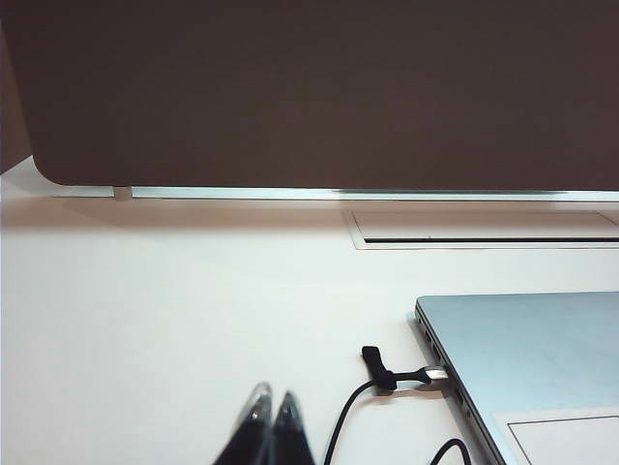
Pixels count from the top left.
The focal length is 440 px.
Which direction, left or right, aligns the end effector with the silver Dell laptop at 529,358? Right.
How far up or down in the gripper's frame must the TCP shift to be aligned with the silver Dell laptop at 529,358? Down by 16.0 cm.
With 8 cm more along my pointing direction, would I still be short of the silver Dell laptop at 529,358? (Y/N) Y.
